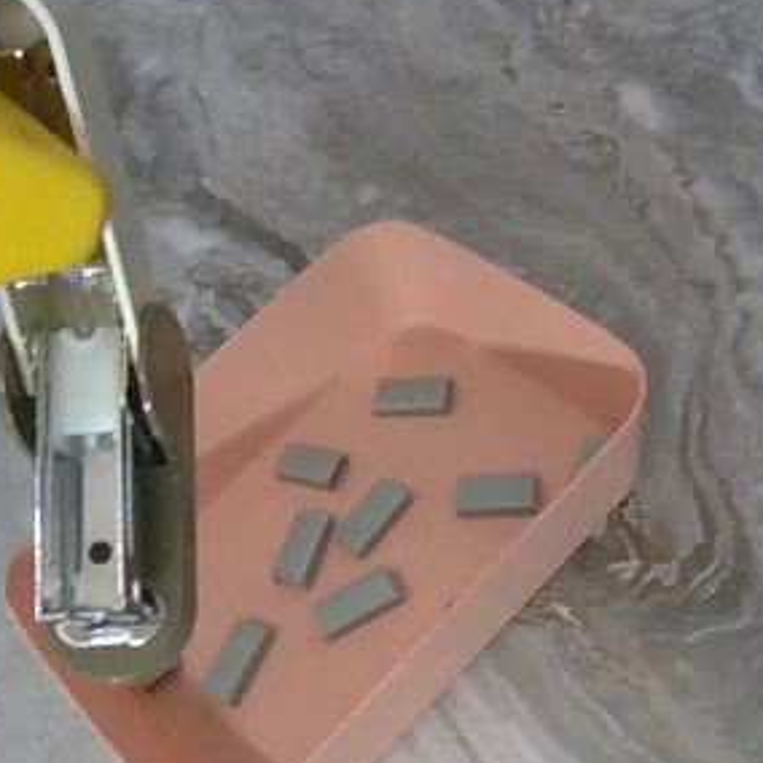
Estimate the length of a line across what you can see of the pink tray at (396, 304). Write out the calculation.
Real size ≈ 18.4 cm
Edge pixels: (116, 748), (541, 296)
Size in pixels = sqrt((541 - 116)^2 + (748 - 296)^2) = 620 px
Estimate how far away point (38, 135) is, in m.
0.157
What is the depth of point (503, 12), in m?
0.464
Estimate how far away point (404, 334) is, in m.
0.385
